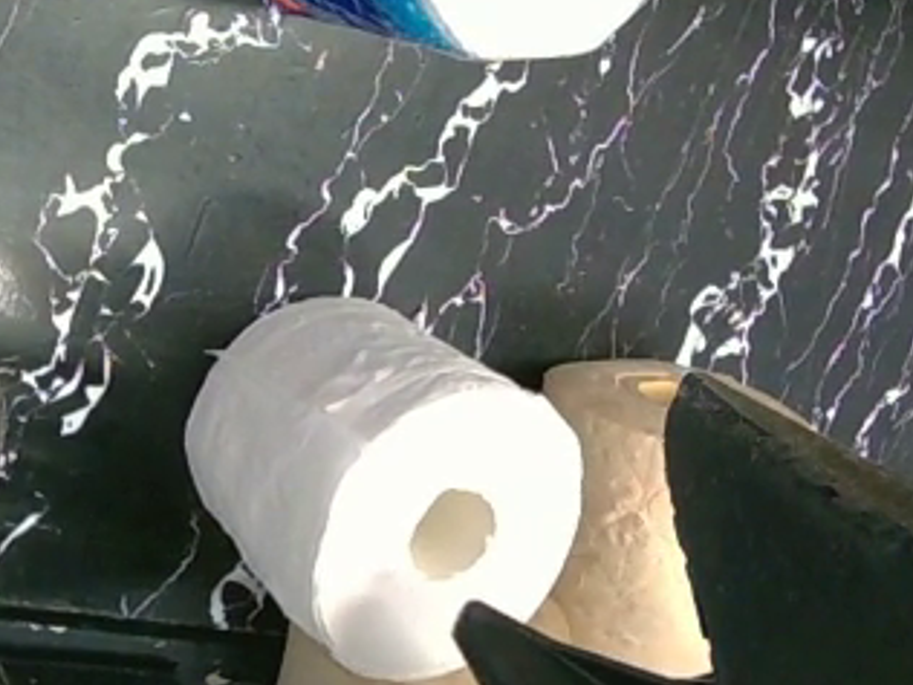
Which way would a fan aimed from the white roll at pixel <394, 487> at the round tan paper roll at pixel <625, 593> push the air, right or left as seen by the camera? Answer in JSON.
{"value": "right"}
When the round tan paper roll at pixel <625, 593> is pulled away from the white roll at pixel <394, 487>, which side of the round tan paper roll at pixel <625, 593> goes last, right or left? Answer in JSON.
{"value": "left"}
